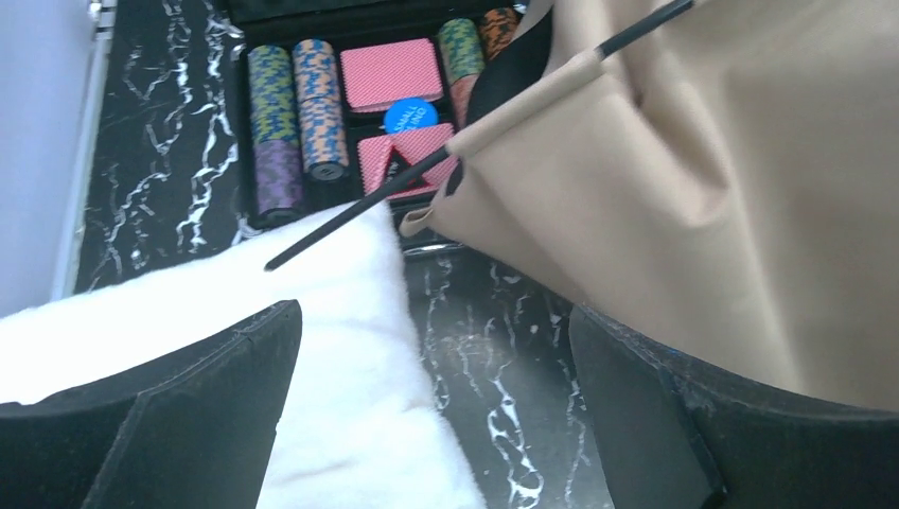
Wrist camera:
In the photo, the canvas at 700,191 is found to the right of the gripper.
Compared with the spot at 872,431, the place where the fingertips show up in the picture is higher.
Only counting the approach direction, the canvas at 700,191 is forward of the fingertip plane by 8.0 centimetres.
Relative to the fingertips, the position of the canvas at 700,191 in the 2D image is higher.
